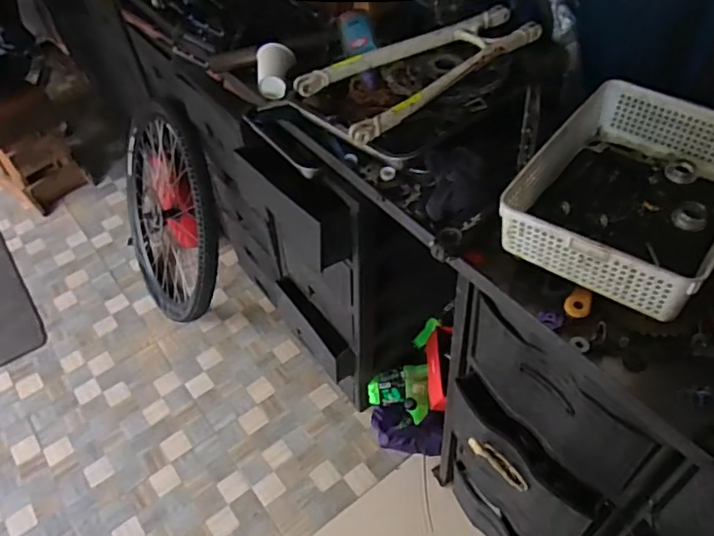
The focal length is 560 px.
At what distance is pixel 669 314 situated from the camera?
0.62m

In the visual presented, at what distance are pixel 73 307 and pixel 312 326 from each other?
90.4 centimetres

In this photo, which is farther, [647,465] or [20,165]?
[20,165]

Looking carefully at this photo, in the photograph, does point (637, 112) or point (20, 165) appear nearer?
point (637, 112)

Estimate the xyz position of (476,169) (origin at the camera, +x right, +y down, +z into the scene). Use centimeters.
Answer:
(16.3, -13.3, 76.2)

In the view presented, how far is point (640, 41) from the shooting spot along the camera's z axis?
0.84 metres

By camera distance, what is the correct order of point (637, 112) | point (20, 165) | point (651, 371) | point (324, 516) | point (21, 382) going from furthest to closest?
1. point (20, 165)
2. point (21, 382)
3. point (324, 516)
4. point (637, 112)
5. point (651, 371)

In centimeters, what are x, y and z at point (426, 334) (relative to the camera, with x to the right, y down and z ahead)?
(18.8, 18.1, 151.2)

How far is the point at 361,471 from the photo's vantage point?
1466mm

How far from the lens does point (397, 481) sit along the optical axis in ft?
4.69

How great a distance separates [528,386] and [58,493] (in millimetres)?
1290

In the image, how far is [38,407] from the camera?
5.417 feet

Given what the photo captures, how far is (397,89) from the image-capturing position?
883mm

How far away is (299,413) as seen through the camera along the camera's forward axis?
1.59 metres

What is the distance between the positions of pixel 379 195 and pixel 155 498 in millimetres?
1076

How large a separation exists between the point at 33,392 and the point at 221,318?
0.57m

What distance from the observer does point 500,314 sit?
30.13 inches

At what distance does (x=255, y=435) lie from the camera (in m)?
1.55

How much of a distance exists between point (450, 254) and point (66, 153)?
1873mm

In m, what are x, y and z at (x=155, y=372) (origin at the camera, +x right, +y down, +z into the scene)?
(-0.603, 0.314, 1.715)

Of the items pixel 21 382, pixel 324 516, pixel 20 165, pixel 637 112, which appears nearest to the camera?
pixel 637 112

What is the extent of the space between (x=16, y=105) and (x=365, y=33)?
1614 millimetres
